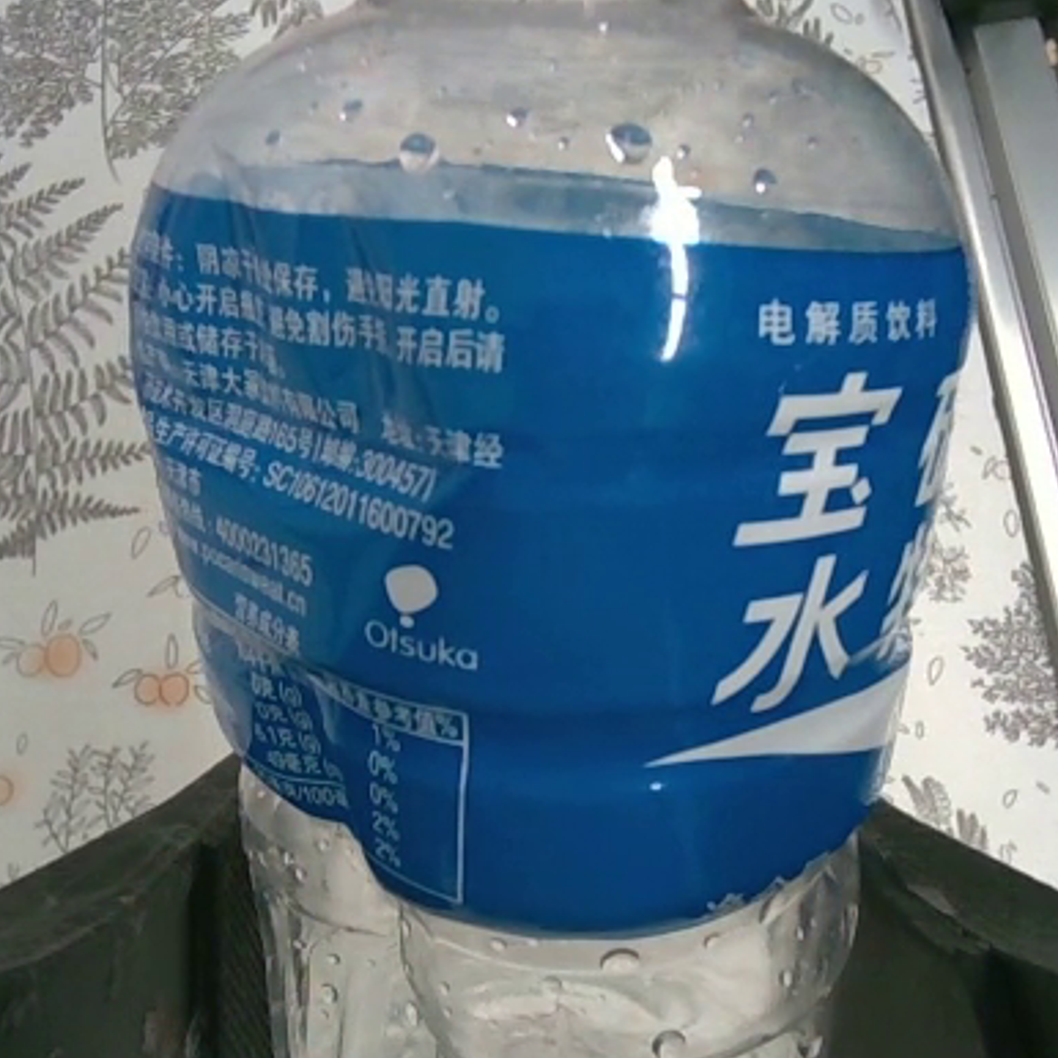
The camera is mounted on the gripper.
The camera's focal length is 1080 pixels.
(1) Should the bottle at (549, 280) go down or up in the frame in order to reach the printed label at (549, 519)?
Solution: down
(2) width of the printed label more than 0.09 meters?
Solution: nope
